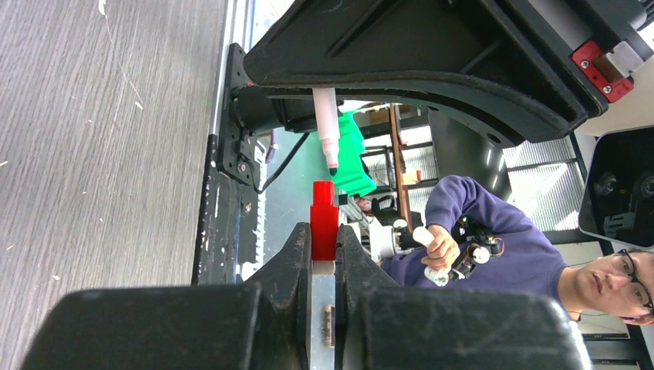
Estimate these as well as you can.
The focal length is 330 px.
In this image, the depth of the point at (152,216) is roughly 30 centimetres.
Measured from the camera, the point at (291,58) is 13 centimetres away.
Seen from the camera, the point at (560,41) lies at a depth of 10 centimetres.
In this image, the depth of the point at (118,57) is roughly 29 centimetres.
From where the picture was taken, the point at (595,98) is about 10 centimetres away.
